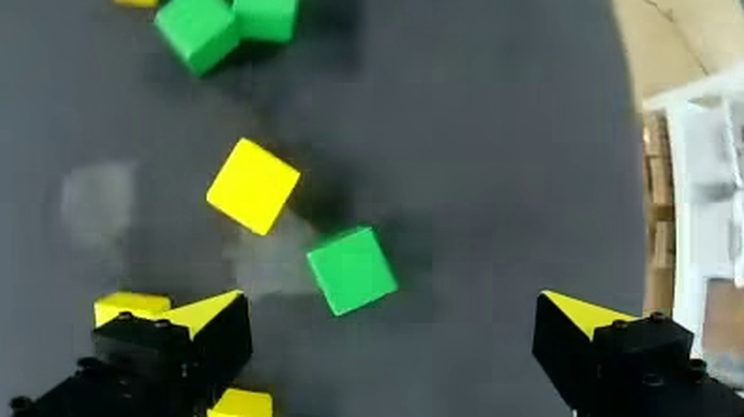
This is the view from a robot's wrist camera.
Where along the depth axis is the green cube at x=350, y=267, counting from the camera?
155 millimetres.

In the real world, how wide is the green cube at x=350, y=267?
28 millimetres.

